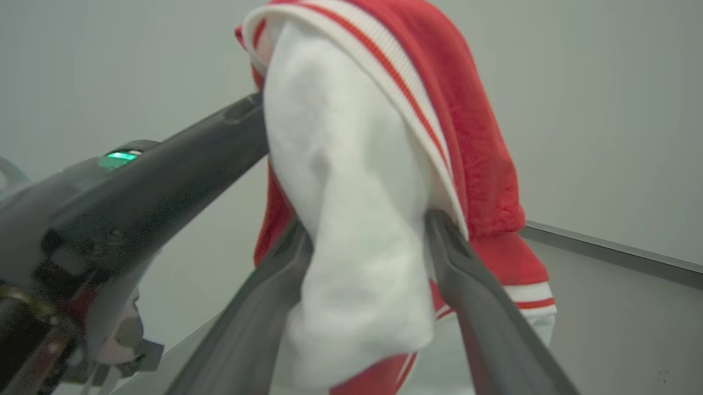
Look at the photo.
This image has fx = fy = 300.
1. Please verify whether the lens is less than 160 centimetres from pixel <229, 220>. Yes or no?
yes
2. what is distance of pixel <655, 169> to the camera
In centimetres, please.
I'd estimate 55.1 centimetres.
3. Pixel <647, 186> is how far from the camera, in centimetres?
It's 57.2 centimetres away.
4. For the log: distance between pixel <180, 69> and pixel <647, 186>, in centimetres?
Around 98.6 centimetres.
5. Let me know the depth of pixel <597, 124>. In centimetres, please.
Around 59.3 centimetres.
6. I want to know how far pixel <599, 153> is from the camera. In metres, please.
Pixel <599, 153> sits about 0.613 metres away.
